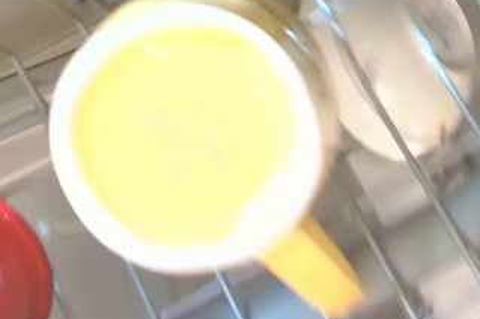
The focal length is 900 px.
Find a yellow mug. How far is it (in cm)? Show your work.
Location: (196, 119)
Edges: (59, 178), (336, 138)
Apparent size = √((336 − 59)² + (178 − 138)²) = 280 px
True size ≈ 8.4 cm
Depth = focal length × true size ÷ apparent size = 900 × 8.4 ÷ 280 = 27.0 cm
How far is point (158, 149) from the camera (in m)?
0.278
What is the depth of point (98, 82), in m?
0.274
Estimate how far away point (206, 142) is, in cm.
27.9
